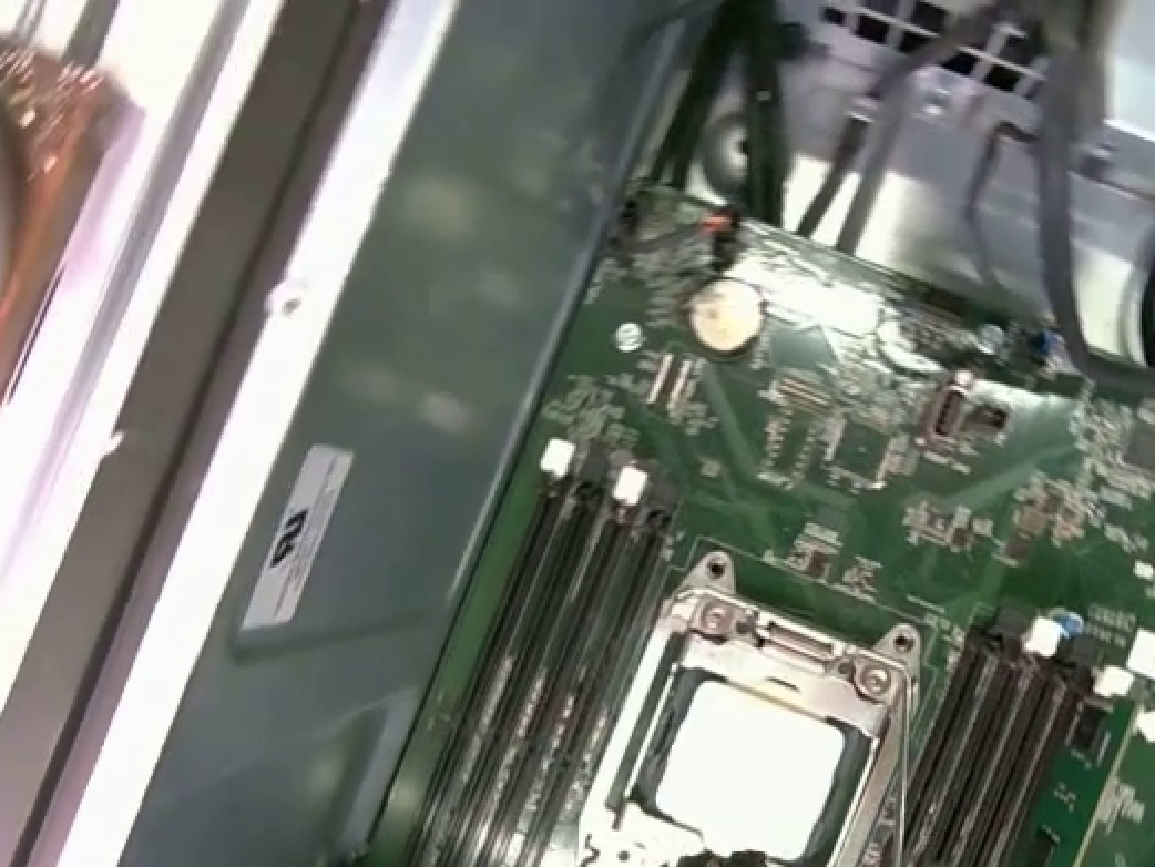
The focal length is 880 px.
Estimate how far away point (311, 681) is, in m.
0.167
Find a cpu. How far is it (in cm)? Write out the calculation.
Location: (752, 766)
Endpoints: (670, 747), (823, 806)
Apparent size = sqrt((823 - 670)**2 + (806 - 747)**2) = 164 px
True size ~ 4.4 cm
Distance from the camera = focal length * true size / apparent size = 880 * 4.4 / 164 = 23.6 cm
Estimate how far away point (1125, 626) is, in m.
0.243
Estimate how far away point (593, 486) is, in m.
0.233
